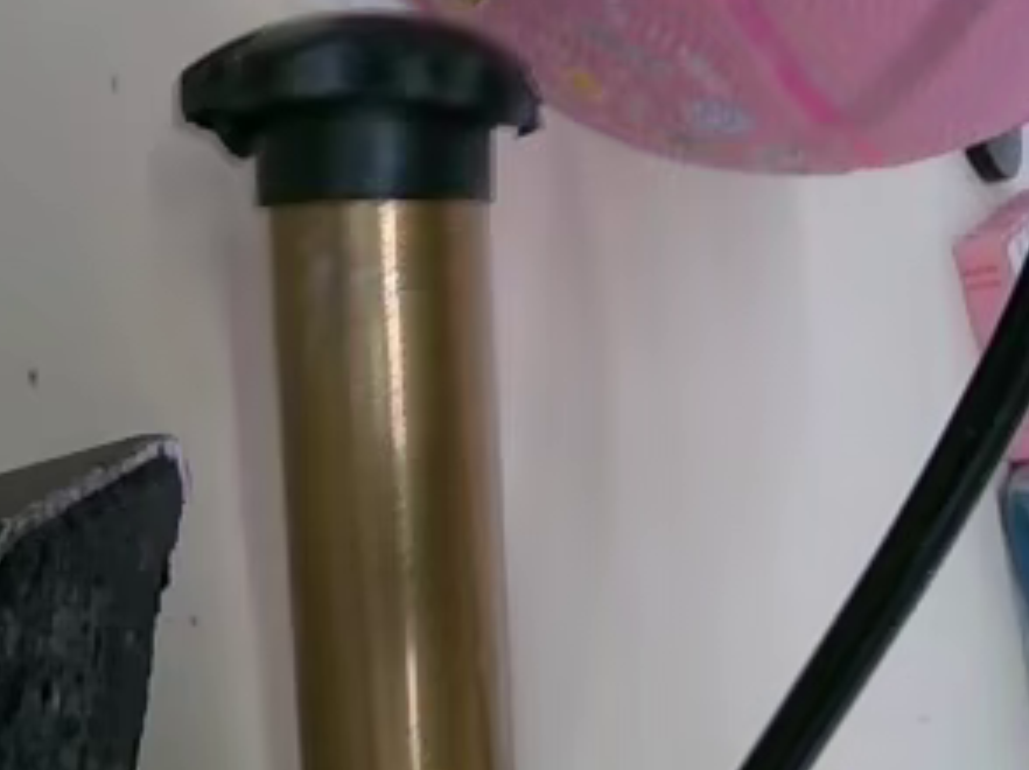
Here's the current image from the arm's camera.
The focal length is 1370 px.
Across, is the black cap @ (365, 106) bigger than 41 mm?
no

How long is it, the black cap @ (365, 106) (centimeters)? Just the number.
5.0

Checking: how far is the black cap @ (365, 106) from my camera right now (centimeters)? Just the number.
17.7

